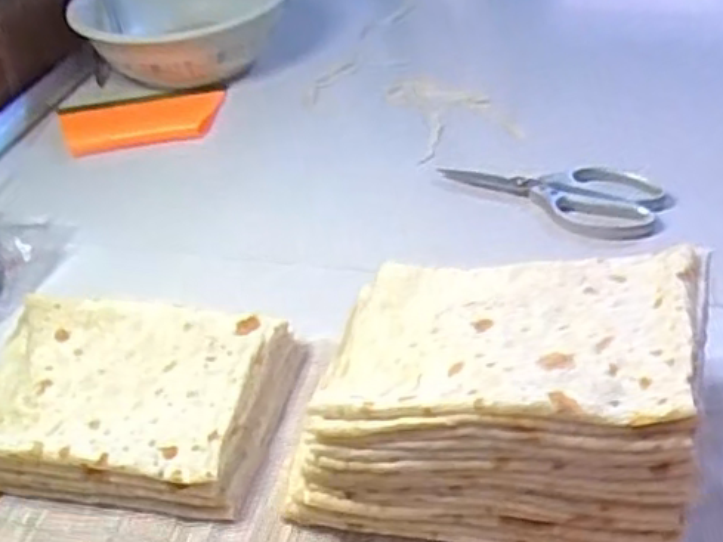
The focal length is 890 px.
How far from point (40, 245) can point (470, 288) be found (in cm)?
40.1

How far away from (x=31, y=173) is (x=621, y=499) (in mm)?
613

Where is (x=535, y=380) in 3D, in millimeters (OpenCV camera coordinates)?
(93, 58, 473)

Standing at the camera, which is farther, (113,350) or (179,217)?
(179,217)

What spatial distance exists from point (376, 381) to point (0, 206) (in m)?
0.443

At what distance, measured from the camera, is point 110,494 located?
55.7 cm

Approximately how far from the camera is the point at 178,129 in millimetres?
885

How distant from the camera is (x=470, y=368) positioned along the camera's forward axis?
19.55 inches

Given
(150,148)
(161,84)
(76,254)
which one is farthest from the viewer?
(161,84)

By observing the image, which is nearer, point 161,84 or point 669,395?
point 669,395

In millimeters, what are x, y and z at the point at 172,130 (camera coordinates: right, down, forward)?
(-185, -138, 885)

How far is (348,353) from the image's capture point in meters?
0.597

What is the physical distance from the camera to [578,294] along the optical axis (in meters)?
0.540

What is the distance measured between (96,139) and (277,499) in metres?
0.476

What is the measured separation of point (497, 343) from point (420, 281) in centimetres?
10.5

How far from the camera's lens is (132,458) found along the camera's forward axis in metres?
0.547

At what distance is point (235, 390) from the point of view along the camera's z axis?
575mm

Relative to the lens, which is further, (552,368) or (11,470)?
(11,470)

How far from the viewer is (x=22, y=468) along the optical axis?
563 mm

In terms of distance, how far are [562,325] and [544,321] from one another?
1.2cm

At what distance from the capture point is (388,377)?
0.531 meters

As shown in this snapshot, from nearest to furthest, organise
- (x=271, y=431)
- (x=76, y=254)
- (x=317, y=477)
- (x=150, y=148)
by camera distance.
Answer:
(x=317, y=477) < (x=271, y=431) < (x=76, y=254) < (x=150, y=148)

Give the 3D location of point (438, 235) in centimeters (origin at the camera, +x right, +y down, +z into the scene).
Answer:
(6.8, -3.1, 79.0)
